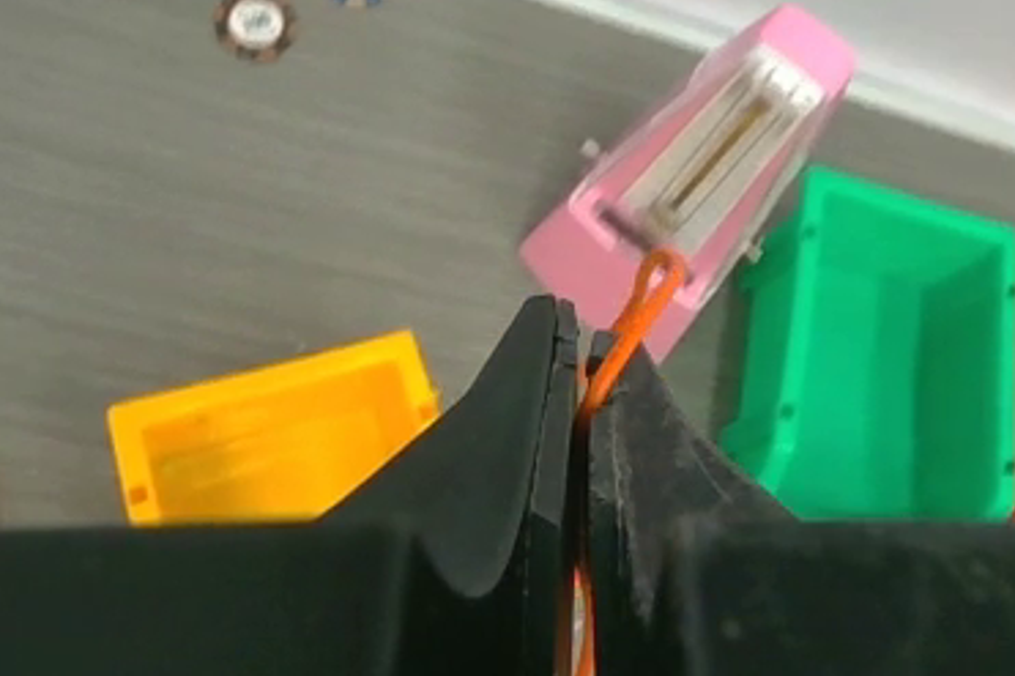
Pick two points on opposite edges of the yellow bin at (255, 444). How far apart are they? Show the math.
Real size ~ 12.0 cm
Edges: (121, 483), (437, 403)
Size in pixels = sqrt((437 - 121)**2 + (483 - 403)**2) = 326 px
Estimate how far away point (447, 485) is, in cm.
8.9
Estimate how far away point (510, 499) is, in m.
0.086
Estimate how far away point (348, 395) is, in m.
0.506
